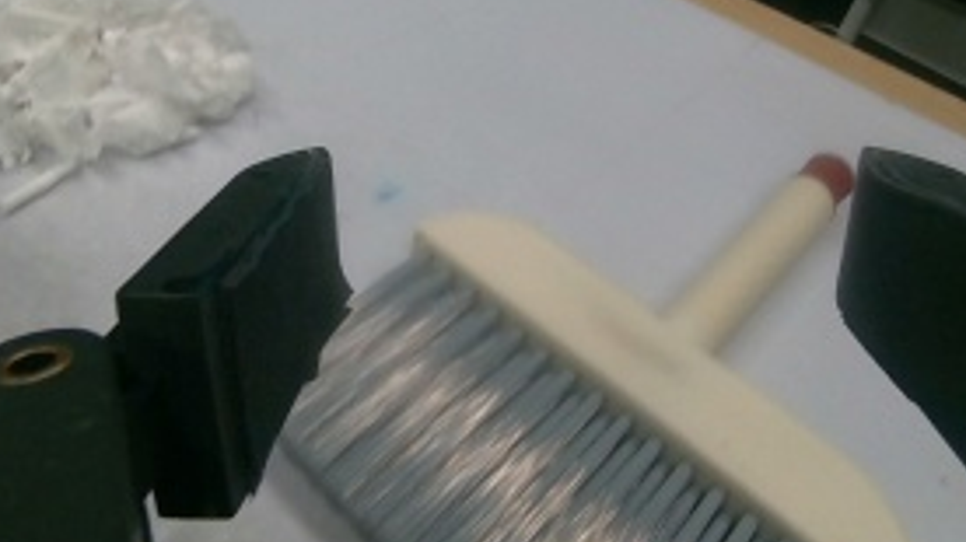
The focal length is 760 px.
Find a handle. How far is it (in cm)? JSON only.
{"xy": [715, 305], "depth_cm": 26.6}
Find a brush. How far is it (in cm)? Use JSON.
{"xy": [530, 435], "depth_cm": 20.0}
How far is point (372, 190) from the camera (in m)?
0.275
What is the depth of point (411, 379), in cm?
20.7
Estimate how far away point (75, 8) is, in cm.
28.3
